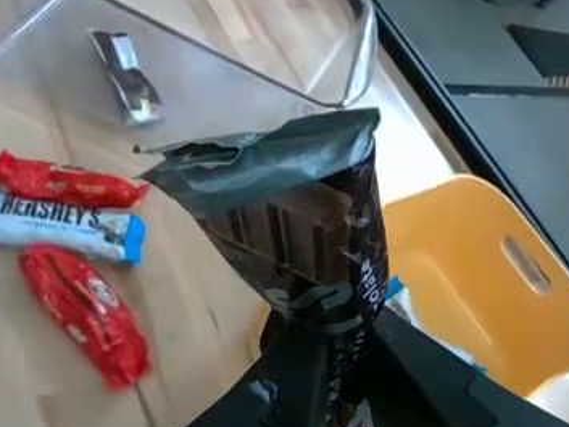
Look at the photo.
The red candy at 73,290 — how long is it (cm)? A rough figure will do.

9cm

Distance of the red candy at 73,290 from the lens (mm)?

269mm

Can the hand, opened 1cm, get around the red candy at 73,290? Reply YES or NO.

NO

